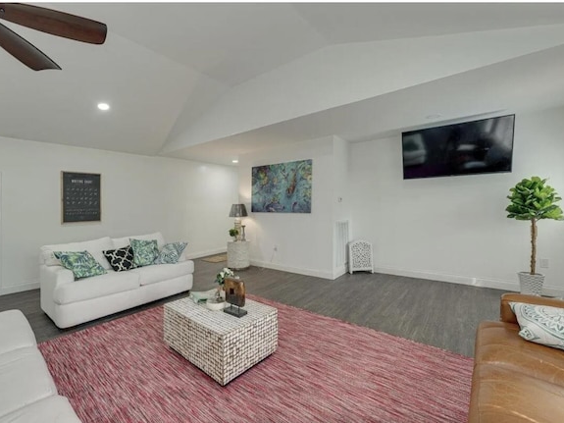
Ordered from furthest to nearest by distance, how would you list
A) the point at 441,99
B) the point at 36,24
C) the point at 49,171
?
the point at 49,171 → the point at 441,99 → the point at 36,24

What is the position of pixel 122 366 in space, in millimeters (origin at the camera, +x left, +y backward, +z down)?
(1269, -2040, 1228)

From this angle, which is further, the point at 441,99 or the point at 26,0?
the point at 441,99

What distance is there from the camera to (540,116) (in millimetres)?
3694

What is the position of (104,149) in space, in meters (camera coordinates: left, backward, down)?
(3.40, -4.91, -1.18)

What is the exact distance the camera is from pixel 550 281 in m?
3.65

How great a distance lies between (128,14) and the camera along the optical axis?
7.89 feet

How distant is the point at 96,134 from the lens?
440 centimetres

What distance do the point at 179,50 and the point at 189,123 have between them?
1903 mm

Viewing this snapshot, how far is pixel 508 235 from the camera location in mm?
3895

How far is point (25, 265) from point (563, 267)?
25.3 feet

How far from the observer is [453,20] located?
2.19 meters

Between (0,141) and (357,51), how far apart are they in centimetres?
520

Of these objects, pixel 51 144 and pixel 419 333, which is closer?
pixel 419 333

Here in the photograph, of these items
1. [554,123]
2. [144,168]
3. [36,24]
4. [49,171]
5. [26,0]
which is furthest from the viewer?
[144,168]

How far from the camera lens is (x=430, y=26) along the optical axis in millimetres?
2335

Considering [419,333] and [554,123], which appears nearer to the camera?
[419,333]

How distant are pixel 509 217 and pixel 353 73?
2746 mm

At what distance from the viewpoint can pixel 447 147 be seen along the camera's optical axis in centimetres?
399

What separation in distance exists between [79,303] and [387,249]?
4.62 meters

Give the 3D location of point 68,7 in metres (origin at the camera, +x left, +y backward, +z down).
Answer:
(1.89, -2.25, -1.80)

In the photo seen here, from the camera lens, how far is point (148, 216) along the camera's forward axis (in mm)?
5613

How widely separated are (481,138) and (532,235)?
138 cm
